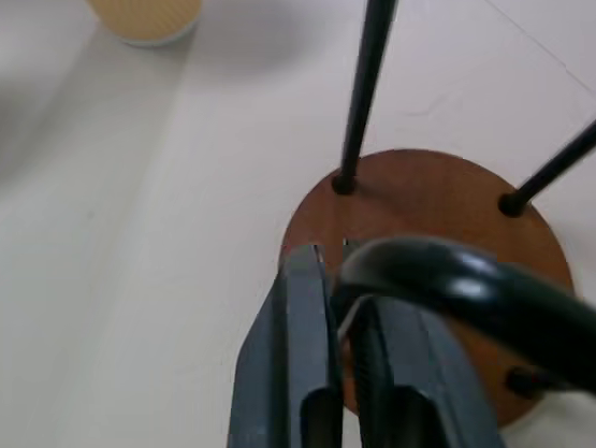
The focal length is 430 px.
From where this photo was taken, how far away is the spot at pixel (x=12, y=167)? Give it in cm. About 18.5 centimetres.
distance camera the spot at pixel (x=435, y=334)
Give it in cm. The camera is 6.7 centimetres from the spot at pixel (x=435, y=334).
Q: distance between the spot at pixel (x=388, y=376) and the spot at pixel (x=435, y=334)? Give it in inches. About 0.4 inches.
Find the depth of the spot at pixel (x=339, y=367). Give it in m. Roughly 0.063 metres.
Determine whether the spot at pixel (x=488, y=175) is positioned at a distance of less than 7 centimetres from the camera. Nope.
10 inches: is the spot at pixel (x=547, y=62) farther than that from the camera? Nope.
